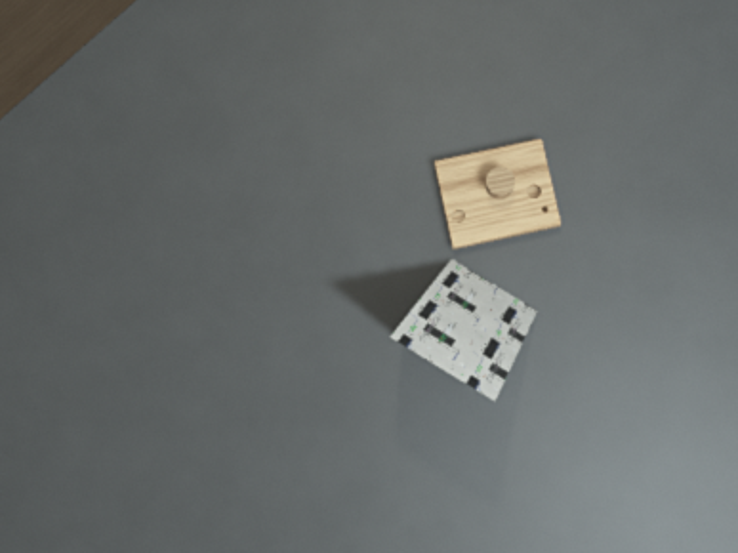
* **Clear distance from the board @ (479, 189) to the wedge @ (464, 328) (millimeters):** 11
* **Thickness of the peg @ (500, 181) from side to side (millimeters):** 30
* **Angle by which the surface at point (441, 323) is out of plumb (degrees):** 30
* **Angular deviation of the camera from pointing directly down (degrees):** 7
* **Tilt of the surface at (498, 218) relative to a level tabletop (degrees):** 0
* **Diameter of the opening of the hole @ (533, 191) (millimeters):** 15
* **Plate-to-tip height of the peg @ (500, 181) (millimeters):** 26
